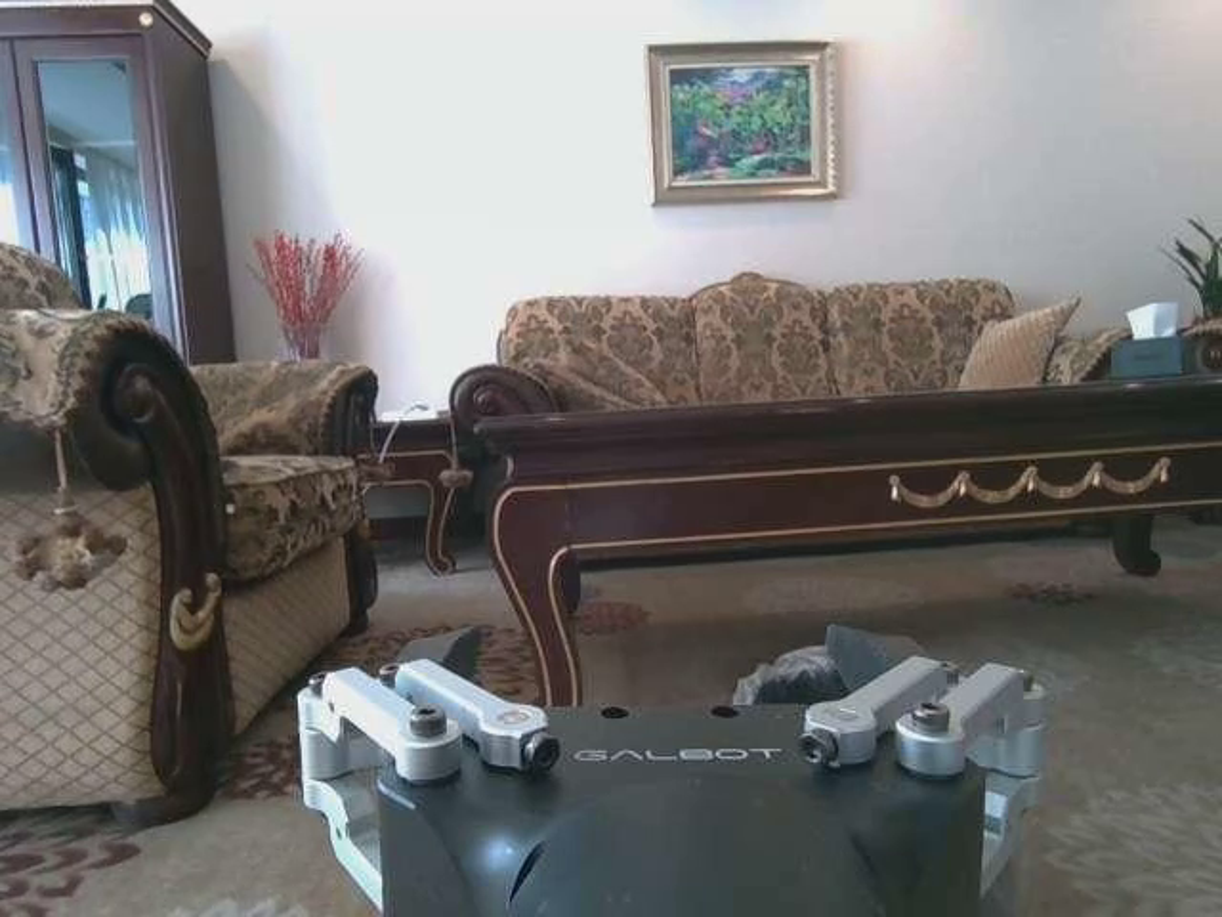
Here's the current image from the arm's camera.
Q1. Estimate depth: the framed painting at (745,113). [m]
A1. From the viewpoint of this photo, the framed painting at (745,113) is 3.14 m away.

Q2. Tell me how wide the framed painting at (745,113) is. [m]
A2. The estimated width of the framed painting at (745,113) is 0.77 m.

